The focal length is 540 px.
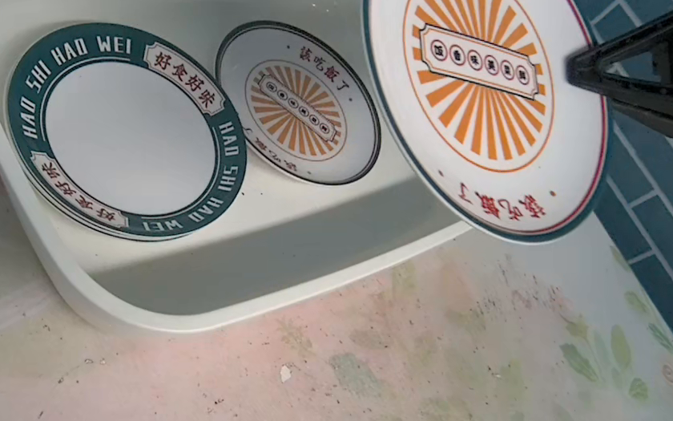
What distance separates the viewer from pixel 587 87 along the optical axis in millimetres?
351

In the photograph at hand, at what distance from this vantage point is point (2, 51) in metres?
0.370

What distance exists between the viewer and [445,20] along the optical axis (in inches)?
12.21

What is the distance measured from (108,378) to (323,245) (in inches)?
8.40

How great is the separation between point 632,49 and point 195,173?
11.00 inches

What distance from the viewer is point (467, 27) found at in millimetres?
319

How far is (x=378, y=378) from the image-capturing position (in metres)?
0.449

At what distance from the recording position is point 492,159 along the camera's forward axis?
30.5cm

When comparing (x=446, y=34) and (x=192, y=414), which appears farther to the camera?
(x=192, y=414)

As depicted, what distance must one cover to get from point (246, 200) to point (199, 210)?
66mm

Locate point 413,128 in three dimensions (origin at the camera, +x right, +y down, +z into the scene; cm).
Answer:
(3.3, -3.5, 27.5)

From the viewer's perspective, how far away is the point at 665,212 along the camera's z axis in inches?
31.08

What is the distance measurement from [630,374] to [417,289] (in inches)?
11.44

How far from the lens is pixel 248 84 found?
0.484 m

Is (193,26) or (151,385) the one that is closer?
(151,385)

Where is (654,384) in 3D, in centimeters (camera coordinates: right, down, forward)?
(34.2, 18.5, 67.3)

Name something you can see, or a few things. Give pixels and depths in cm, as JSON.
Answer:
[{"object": "lettered plate", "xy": [128, 129], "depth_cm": 39.1}]

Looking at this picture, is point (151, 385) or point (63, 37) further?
point (63, 37)
